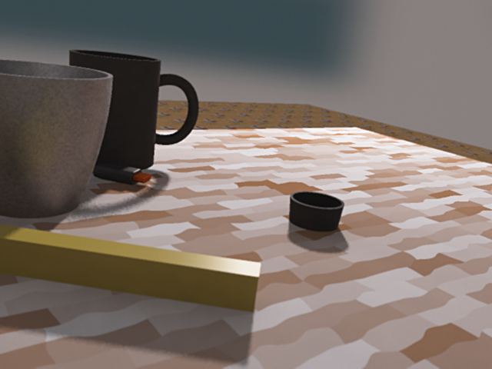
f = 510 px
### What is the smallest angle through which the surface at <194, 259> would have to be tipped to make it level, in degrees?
0

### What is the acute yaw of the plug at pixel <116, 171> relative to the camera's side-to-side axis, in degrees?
14

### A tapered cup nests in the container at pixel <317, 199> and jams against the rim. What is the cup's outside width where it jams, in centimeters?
3.4

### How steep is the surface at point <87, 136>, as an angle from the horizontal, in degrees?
81

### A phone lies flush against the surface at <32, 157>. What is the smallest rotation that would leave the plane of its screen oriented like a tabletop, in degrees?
78

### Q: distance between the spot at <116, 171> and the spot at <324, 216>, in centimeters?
16.1

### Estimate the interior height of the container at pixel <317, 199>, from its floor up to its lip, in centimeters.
1.3

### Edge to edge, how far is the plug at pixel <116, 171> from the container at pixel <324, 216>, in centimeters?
11.2

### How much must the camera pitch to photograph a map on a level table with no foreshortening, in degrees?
74

